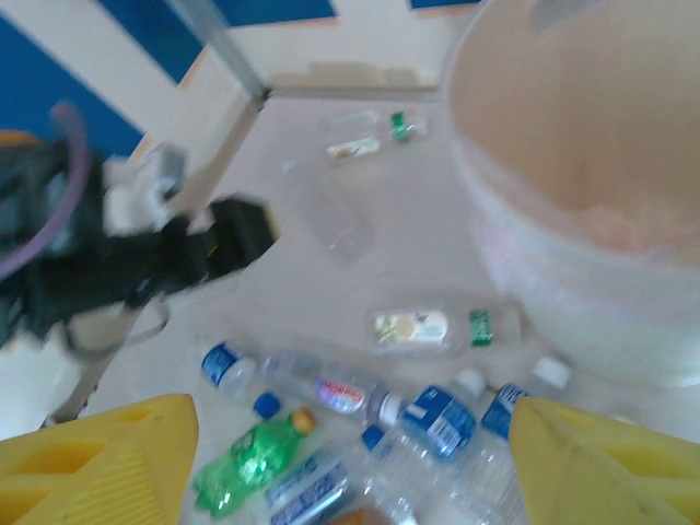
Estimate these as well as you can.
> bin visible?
yes
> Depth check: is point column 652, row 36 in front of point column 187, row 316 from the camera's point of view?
yes
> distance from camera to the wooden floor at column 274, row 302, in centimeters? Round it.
wooden floor not visible
